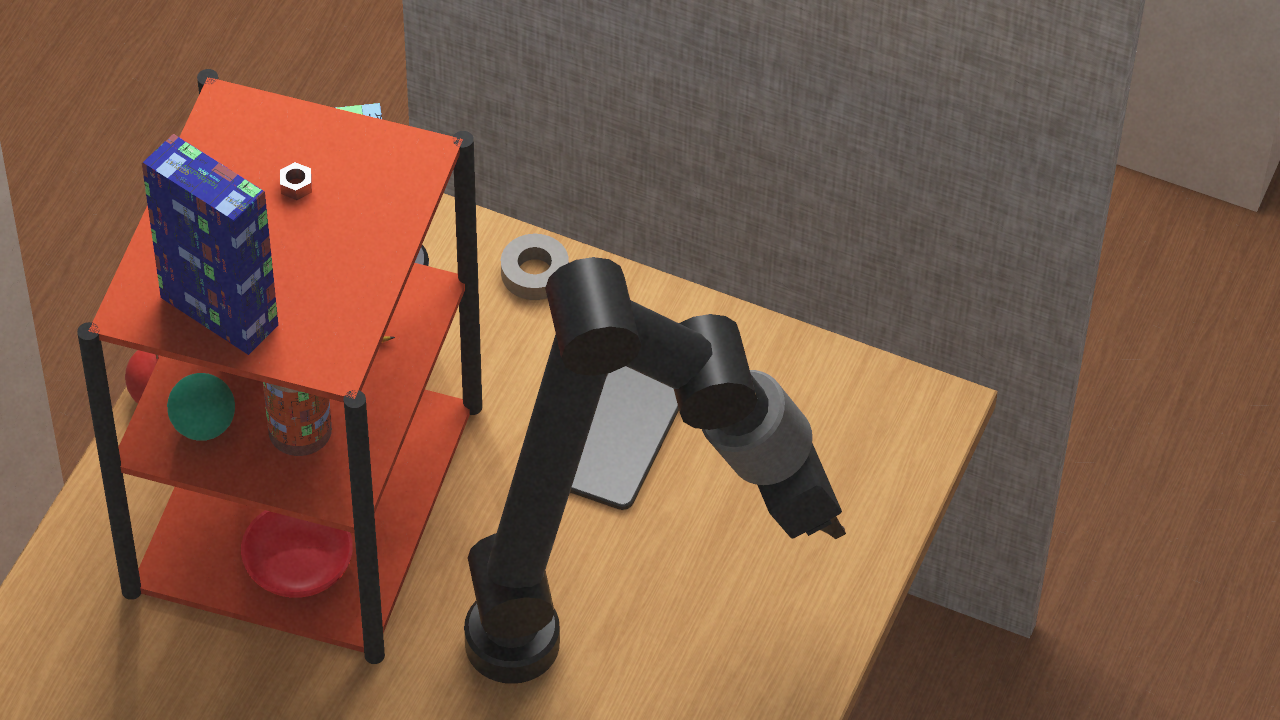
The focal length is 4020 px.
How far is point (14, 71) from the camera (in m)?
5.000
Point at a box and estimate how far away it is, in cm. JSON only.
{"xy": [211, 243], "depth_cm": 314.5}
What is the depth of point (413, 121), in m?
4.262
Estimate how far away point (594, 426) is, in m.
3.669
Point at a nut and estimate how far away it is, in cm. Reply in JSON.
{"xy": [295, 174], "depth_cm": 334.0}
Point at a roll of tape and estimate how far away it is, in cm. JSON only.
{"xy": [527, 252], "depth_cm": 377.9}
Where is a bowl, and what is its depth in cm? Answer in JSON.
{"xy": [294, 554], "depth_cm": 357.9}
